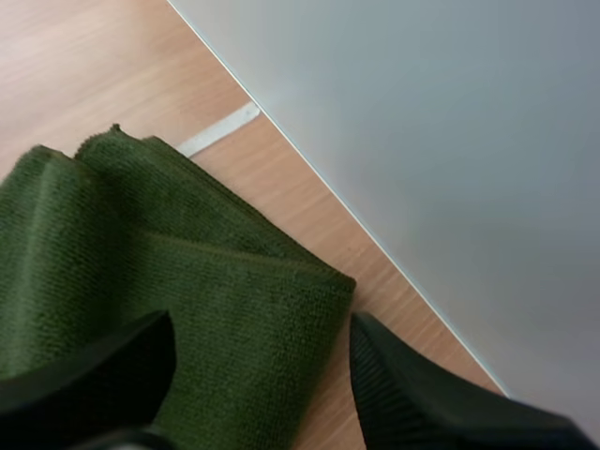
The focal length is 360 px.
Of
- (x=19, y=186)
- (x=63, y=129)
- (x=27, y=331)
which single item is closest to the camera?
(x=27, y=331)

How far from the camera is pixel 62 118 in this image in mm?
230

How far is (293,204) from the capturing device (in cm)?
19.6

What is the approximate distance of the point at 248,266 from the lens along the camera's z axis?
0.17m

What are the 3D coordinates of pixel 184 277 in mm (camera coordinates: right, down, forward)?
(-57, 24, 174)

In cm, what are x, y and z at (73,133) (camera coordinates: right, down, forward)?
(-14.4, -5.9, 22.5)

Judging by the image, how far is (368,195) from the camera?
0.565 ft

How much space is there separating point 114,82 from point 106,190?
96 millimetres

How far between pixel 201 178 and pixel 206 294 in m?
0.07

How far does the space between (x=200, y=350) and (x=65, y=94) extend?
0.647 feet

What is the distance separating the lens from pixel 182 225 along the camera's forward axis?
0.19 meters

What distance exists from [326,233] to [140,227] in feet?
0.32

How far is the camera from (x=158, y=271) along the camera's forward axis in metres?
0.18

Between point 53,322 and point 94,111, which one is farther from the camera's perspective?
point 94,111

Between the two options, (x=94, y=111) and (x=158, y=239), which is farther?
(x=94, y=111)

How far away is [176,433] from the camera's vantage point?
0.500 feet

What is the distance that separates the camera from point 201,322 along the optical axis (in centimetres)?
16.7
